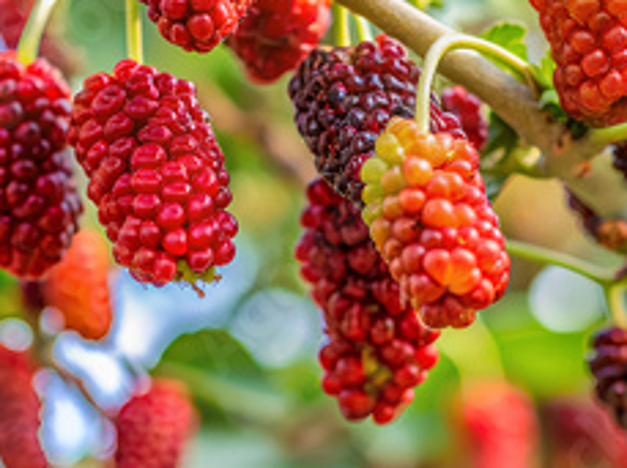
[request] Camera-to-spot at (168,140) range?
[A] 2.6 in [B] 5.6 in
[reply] B
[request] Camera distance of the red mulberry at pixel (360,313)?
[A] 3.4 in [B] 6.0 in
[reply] B
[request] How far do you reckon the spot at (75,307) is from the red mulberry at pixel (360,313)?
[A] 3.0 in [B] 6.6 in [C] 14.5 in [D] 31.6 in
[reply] A
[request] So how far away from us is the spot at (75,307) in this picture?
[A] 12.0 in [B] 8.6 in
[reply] B
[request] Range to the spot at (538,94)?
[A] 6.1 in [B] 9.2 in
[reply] A
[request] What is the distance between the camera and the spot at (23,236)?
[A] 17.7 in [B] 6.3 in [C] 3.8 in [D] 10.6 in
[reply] B
